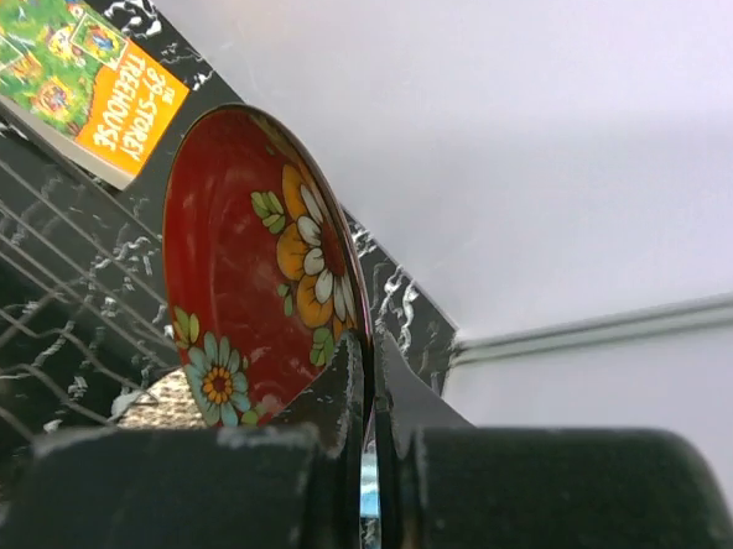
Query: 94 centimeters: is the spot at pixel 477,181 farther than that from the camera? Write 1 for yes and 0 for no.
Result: 0
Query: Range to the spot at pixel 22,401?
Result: 34.4 centimeters
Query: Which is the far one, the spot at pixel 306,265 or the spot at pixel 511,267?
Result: the spot at pixel 511,267
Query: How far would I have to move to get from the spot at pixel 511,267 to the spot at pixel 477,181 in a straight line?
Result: 14.6 centimeters
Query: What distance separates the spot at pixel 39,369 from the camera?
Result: 35.6 centimeters
